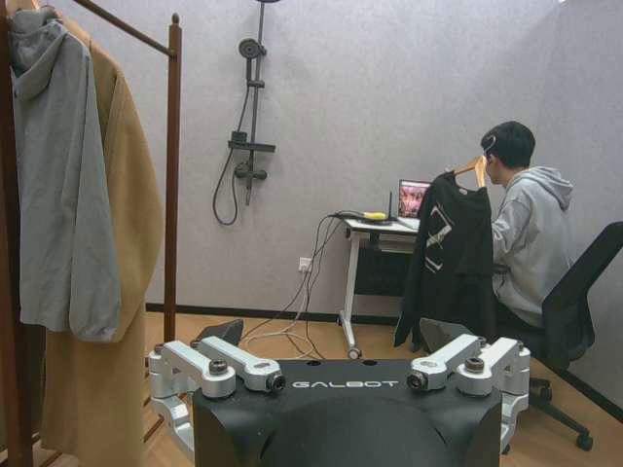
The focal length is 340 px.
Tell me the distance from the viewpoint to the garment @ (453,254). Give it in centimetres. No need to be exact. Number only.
118

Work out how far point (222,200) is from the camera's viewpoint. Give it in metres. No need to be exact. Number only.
2.09

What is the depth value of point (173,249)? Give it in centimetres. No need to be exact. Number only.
143

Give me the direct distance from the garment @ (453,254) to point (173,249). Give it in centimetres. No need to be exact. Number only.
109

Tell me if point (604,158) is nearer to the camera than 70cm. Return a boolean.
false

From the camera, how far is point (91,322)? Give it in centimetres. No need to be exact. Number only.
79

